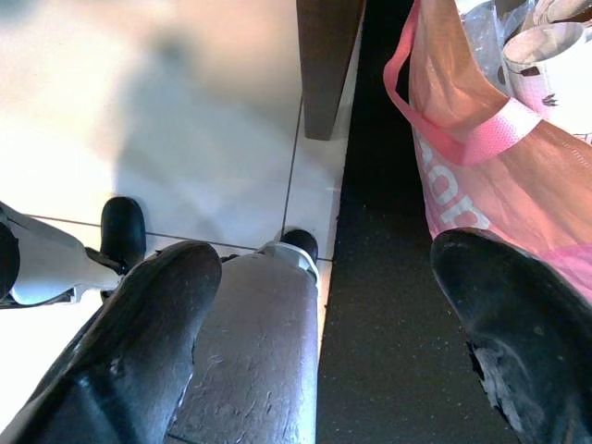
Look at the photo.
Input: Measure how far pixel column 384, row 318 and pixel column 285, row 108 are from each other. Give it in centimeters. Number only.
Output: 37.0
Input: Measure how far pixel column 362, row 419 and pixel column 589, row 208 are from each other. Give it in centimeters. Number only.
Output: 48.5
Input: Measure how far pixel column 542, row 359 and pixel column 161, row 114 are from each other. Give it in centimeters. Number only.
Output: 64.5
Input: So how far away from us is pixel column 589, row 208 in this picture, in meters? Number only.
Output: 0.223
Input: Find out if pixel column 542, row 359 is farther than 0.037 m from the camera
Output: Yes
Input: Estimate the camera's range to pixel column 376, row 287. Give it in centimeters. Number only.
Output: 59.2
